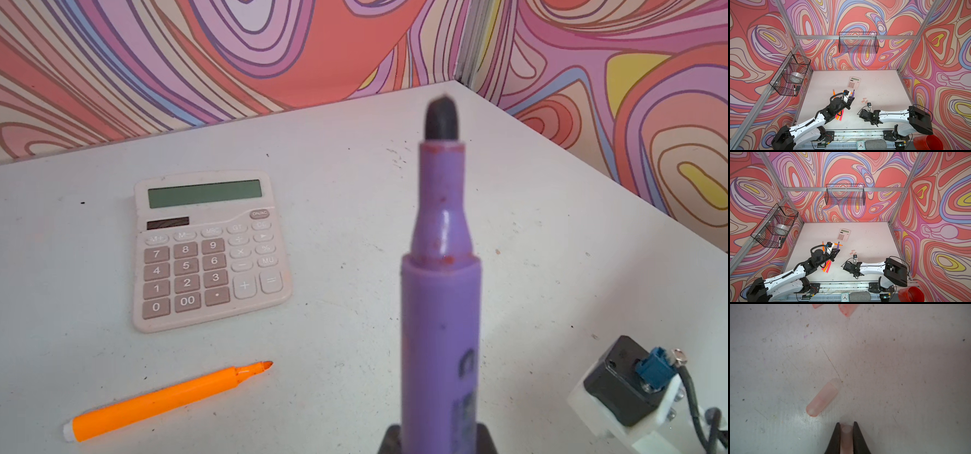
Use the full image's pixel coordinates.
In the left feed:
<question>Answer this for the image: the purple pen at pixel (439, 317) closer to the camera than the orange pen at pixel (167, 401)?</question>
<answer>yes</answer>
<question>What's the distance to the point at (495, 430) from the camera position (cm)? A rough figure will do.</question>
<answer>Maybe 28 cm.</answer>
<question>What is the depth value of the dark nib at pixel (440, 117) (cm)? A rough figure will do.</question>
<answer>Approximately 6 cm.</answer>
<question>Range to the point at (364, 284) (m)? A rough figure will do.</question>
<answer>0.37 m or so.</answer>
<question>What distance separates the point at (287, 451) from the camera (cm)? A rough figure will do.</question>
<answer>Estimated at 27 cm.</answer>
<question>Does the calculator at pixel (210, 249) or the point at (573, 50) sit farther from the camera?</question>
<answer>The point at (573, 50) is the more distant one.</answer>
